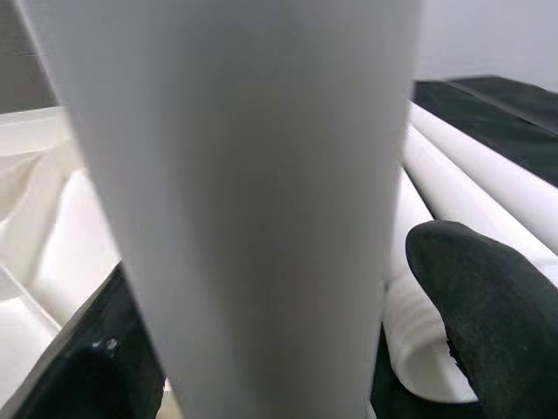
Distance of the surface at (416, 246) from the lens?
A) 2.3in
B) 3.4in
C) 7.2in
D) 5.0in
B)
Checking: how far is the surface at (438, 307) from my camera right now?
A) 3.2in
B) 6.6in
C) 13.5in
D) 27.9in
A)
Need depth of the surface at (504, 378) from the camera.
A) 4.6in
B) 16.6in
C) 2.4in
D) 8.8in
C)
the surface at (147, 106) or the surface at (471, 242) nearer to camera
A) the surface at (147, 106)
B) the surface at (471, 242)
A)
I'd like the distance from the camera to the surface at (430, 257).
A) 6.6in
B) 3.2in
B)
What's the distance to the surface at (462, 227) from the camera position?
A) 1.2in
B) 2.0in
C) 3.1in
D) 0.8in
C)
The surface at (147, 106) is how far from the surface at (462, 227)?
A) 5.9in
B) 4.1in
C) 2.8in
C)
